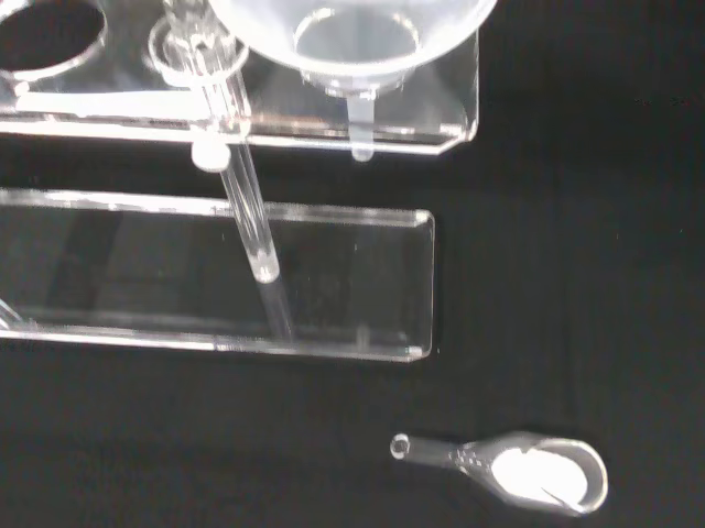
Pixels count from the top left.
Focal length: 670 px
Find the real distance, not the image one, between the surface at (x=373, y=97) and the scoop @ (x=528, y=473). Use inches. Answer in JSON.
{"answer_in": 8.4}

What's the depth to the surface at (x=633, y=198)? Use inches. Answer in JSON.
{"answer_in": 16.8}

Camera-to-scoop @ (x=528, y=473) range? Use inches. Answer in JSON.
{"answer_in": 13.3}

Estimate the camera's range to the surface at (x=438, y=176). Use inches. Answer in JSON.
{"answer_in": 17.2}

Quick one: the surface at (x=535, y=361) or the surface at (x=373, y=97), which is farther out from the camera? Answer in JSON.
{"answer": "surface at (x=535, y=361)"}

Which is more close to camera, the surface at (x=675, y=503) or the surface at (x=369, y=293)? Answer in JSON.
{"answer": "surface at (x=675, y=503)"}

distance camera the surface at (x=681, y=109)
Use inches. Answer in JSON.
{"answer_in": 18.1}

